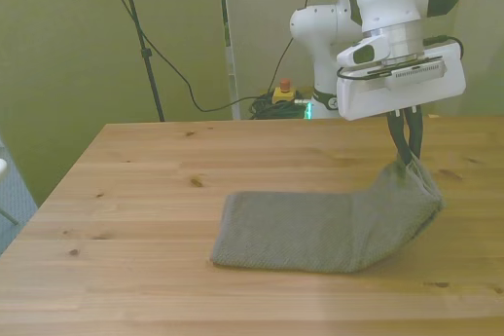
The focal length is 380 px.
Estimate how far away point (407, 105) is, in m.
0.59
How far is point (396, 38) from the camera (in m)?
0.54
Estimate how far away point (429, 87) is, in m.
0.59
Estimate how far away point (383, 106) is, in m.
0.59
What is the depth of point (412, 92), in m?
0.59
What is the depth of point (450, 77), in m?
0.59
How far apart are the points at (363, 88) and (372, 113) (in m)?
0.04
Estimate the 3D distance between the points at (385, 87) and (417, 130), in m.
0.09
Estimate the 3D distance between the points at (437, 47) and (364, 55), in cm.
12.8
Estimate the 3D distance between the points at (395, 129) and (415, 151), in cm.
5.2
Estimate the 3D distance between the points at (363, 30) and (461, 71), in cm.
16.4
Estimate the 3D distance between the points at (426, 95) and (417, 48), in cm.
7.8
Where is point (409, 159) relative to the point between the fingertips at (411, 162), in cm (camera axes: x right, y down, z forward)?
-0.8, -0.5, -1.3
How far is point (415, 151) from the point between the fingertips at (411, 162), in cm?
2.3
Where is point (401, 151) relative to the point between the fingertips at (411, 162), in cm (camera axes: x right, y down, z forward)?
-1.8, -1.8, -0.7
